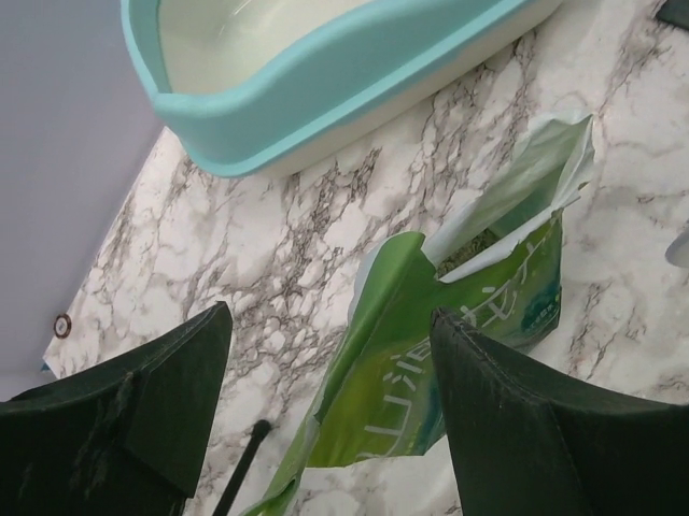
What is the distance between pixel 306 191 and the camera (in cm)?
51.5

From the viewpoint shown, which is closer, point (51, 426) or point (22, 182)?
point (51, 426)

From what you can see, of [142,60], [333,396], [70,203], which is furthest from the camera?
[70,203]

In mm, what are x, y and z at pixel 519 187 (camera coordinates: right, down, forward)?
(93, -41, 226)

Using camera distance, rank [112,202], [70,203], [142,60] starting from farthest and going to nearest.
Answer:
[112,202], [70,203], [142,60]

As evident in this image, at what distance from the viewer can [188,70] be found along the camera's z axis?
52.6 cm

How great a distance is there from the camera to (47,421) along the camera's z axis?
60 millimetres

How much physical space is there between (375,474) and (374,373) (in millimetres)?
265

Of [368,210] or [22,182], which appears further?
[22,182]

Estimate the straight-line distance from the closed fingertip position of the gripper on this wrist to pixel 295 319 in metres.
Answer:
0.359

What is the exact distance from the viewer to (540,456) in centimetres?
6.6

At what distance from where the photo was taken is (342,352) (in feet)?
0.484

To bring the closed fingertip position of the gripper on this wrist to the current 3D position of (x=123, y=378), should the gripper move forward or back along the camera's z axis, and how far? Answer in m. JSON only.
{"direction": "back", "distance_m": 0.066}

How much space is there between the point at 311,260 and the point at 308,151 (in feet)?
0.416

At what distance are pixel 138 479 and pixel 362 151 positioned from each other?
44.6cm

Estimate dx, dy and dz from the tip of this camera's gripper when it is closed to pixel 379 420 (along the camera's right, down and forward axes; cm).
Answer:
(2.5, 7.3, 9.4)

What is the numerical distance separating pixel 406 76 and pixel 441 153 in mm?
103

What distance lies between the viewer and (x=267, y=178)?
54.1cm

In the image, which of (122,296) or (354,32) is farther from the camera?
(122,296)

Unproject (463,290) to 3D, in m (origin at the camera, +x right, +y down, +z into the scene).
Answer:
(0.059, 0.014, 0.216)

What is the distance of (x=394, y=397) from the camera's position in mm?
249

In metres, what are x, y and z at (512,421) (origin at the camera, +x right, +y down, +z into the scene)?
(0.030, 0.029, 0.077)

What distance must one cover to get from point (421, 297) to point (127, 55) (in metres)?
0.547

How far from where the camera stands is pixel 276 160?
43.0 centimetres

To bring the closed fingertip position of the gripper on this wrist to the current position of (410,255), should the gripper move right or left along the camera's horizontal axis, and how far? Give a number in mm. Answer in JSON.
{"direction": "right", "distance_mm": 30}

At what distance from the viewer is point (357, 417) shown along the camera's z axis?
0.755ft

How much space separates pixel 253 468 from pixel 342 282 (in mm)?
249
